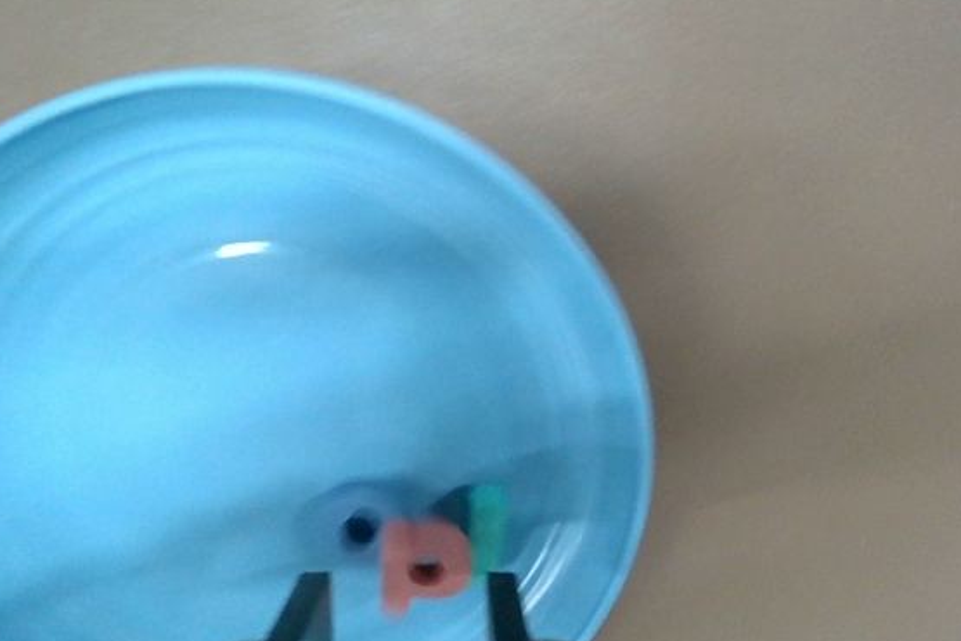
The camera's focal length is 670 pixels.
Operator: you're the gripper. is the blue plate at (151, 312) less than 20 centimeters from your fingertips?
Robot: Yes
